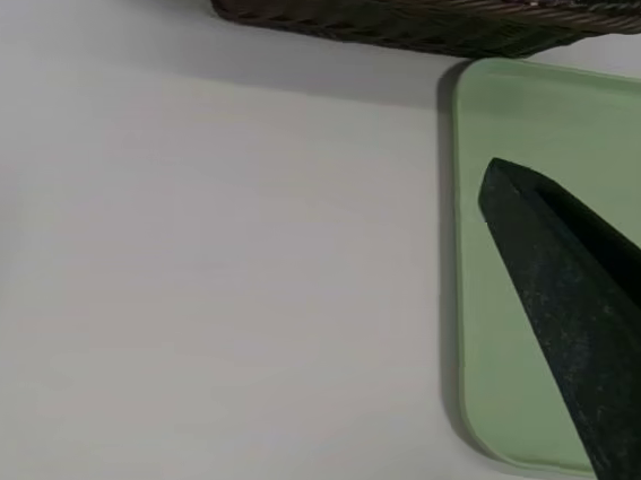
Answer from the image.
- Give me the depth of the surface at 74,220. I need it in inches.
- 16.7 in
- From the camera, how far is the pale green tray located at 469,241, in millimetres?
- 482 mm
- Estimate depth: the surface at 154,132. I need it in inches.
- 18.0 in
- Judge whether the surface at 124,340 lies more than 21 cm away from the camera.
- yep
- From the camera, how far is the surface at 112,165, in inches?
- 17.4 in
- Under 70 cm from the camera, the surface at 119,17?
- yep
